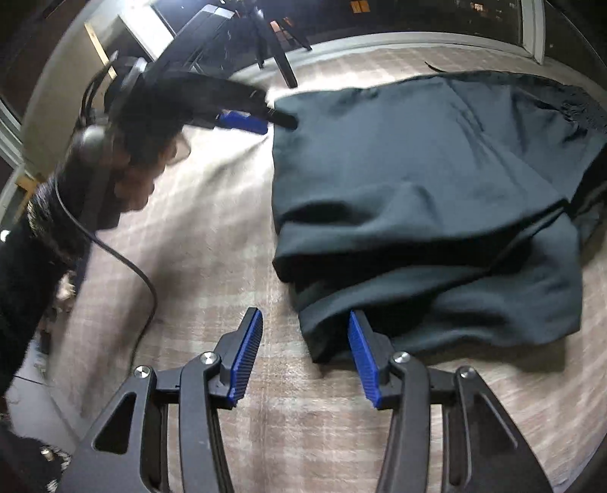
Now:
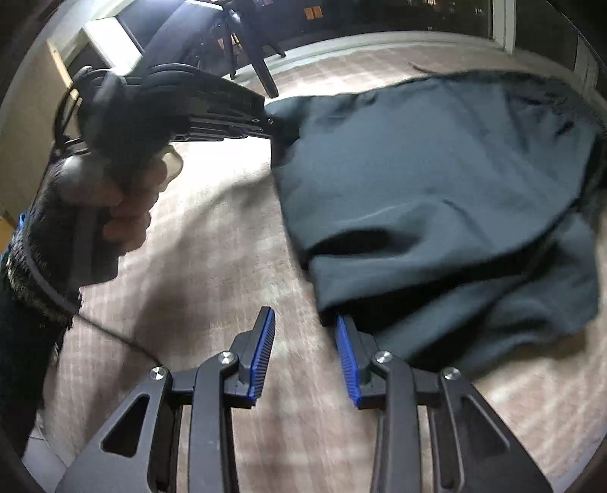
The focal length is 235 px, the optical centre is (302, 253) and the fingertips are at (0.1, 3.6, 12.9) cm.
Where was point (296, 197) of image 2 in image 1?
[285, 177]
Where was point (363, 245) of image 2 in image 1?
[326, 217]
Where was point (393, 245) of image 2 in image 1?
[351, 218]
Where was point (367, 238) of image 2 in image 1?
[329, 211]
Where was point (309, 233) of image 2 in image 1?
[286, 205]
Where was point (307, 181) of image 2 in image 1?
[297, 164]
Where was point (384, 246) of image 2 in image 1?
[343, 218]
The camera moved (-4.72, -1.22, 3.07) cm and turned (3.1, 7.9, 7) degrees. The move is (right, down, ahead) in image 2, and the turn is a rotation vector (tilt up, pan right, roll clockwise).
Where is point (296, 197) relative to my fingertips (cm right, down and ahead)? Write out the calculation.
Same point in image 1: (285, 177)
Lens distortion: small
With the camera's turn undone = (285, 177) rotated by (-3.1, -7.9, -7) degrees = (244, 194)
Parallax in x = 244 - 296 = -52 px
Pixels from centre = 244 - 302 = -58 px
Depth = (focal length × move right - pixels from centre × move ahead) / parallax = (235 × (-4.72) - (-58) × 3.07) / (-52) = (-1109.2 - (-178.06)) / (-52) = -931.14 / (-52) = 17.9 cm
Right of the camera = (x - centre x) × depth / focal length = (296 - 302) × 17.9 / 235 = -0.5 cm
Down from the camera = (y - centre y) × depth / focal length = (197 - 253) × 17.9 / 235 = -4.3 cm
Offset = (right, down, depth) - fingertips = (-0.5, -4.3, 17.9) - (0.1, 3.6, 12.9) = (-0.6, -7.9, 5.0) cm
Is that point where the fingertips would close? no
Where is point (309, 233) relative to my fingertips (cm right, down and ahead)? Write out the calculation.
Same point in image 1: (286, 205)
Lens distortion: small
With the camera's turn undone = (286, 205) rotated by (-3.1, -7.9, -7) degrees = (248, 222)
Parallax in x = 248 - 309 = -61 px
Pixels from centre = 248 - 302 = -54 px
Depth = (focal length × move right - pixels from centre × move ahead) / parallax = (235 × (-4.72) - (-54) × 3.07) / (-61) = (-1109.2 - (-165.78)) / (-61) = -943.42 / (-61) = 15.5 cm
Right of the camera = (x - centre x) × depth / focal length = (309 - 302) × 15.5 / 235 = 0.5 cm
Down from the camera = (y - centre y) × depth / focal length = (233 - 253) × 15.5 / 235 = -1.3 cm
Offset = (right, down, depth) - fingertips = (0.5, -1.3, 15.5) - (0.1, 3.6, 12.9) = (0.4, -4.9, 2.6) cm
Is that point where the fingertips would close? no
